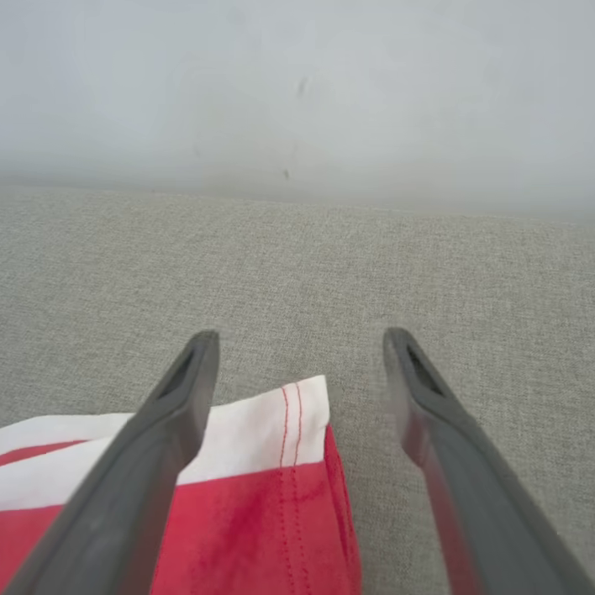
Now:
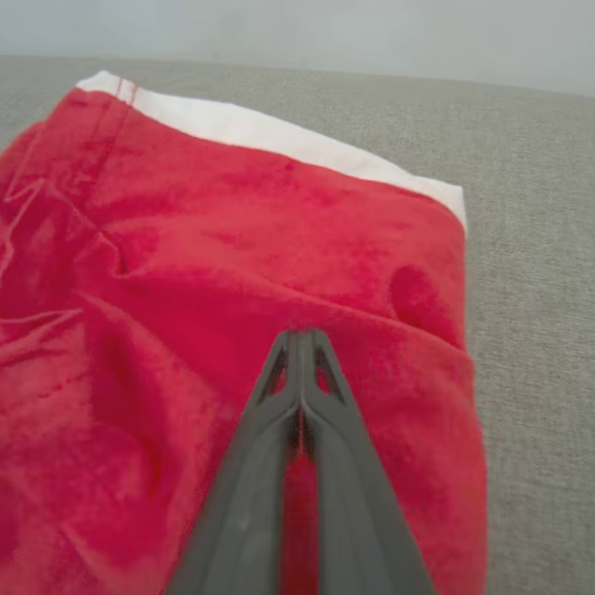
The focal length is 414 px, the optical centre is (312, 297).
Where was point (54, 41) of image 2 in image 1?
[22, 164]
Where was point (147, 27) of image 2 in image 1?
[111, 152]
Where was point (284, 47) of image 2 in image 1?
[252, 169]
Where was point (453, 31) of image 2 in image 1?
[428, 154]
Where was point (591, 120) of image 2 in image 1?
[571, 331]
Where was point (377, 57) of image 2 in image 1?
[350, 177]
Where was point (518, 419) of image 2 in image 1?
out of view
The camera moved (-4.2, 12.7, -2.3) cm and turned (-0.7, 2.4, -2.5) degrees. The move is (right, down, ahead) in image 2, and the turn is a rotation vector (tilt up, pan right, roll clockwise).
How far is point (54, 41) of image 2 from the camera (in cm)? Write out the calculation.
Match in image 1: (22, 164)
Lens distortion: too large to triangulate
Estimated depth ≈ 47.1 cm
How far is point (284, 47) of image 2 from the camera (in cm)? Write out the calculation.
Match in image 1: (252, 169)
Lens distortion: small
Without the rotation = (252, 169) rotated by (0.7, -2.4, 2.5) degrees = (240, 160)
Disparity in y = 160 − 47 = 113 px
Pixels from centre = 160 − 297 = -137 px
Depth = (focal length × move down − pixels from centre × move ahead) ÷ disparity = (414 × 12.7 − (-137) × (-2.3)) ÷ 113 = (5257.8 − 315.1) ÷ 113 = 4942.7 ÷ 113 = 43.7 cm
